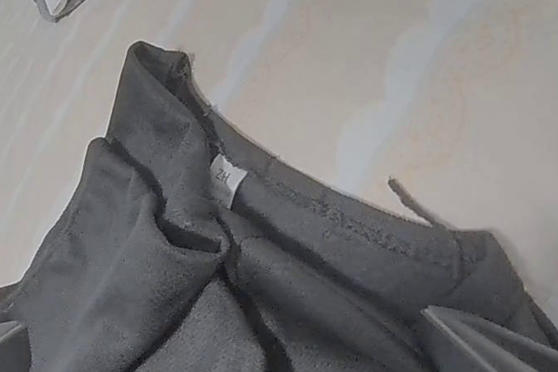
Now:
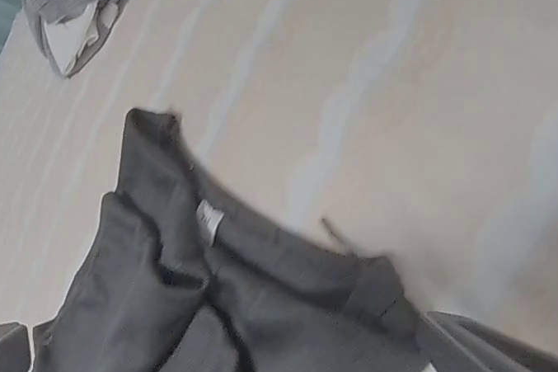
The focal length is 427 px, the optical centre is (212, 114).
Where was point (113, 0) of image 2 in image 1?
out of view
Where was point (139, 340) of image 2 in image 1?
[128, 316]
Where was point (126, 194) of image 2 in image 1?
[118, 142]
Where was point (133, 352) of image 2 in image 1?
[119, 330]
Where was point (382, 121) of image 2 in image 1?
[472, 65]
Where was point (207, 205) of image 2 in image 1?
[225, 160]
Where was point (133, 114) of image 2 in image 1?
[137, 47]
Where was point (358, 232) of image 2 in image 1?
[443, 198]
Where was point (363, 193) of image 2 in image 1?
[448, 150]
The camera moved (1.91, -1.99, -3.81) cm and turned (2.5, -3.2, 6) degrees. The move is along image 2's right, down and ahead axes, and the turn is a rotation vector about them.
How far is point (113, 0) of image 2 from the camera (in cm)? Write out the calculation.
Match in image 1: out of view, so can't triangulate
Depth by eye ≈ 41.7 cm
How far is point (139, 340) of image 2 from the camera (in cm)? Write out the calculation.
Match in image 1: (128, 316)
Lens distortion: too large to triangulate
Depth by eye ≈ 17.2 cm
